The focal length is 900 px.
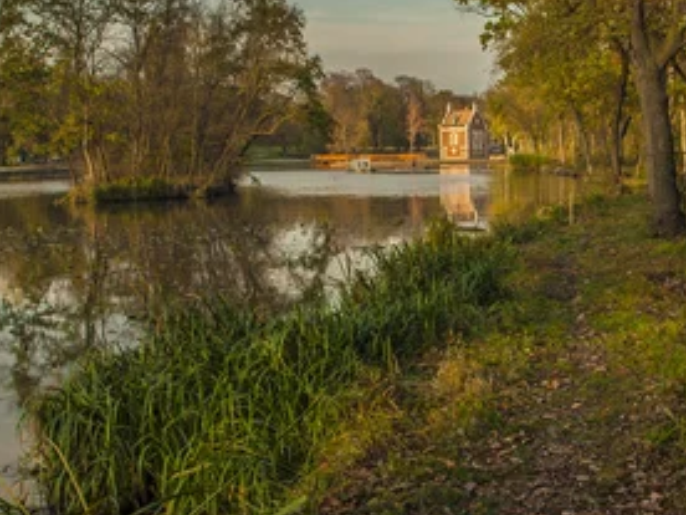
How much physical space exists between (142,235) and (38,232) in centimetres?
366

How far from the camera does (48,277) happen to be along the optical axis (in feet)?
67.3

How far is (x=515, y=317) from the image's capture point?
423 inches

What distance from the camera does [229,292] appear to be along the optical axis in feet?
53.7

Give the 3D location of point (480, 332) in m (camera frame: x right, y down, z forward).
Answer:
(1.56, 0.85, 10.11)

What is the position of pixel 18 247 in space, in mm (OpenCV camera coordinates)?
(-8568, -281, 26169)

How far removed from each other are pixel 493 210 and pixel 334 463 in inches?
1062

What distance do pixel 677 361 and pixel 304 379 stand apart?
11.0 feet

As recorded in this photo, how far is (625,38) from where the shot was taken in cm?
2104

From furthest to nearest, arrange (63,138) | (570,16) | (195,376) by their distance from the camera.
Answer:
(63,138)
(570,16)
(195,376)

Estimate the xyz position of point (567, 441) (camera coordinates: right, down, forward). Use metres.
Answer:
(1.68, 1.38, 6.59)

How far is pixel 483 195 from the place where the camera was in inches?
1690

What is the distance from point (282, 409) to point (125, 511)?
4.68 ft

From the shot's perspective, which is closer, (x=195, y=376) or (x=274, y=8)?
(x=195, y=376)

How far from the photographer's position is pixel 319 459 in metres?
6.95

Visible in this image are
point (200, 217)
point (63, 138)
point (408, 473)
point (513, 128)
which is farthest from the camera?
point (513, 128)

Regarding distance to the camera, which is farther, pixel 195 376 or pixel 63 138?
pixel 63 138

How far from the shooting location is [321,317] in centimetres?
1020

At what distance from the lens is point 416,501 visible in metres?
5.79

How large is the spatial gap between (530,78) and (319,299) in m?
23.8

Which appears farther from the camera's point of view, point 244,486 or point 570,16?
point 570,16

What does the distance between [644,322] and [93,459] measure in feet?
18.0

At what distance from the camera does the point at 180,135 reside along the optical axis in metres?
44.6
